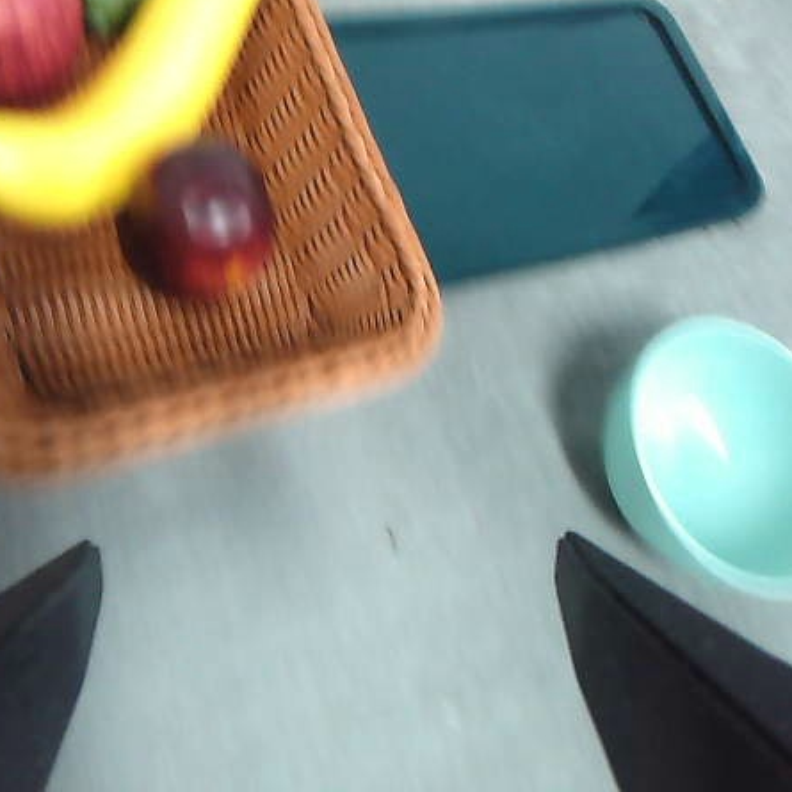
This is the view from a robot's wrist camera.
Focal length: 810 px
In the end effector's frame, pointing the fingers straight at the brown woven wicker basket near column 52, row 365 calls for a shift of 11.5 centimeters left and 4.4 centimeters down.
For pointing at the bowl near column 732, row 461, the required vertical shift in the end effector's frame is down.
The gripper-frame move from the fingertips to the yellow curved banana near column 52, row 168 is 10.6 centimeters left, 3.4 centimeters up and 20.7 centimeters forward.
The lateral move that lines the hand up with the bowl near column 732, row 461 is 20.7 centimeters right.
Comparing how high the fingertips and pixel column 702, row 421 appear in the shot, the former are lower.
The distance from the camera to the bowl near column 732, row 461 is 42.3 centimeters.
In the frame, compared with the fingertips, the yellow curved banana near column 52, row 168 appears higher.
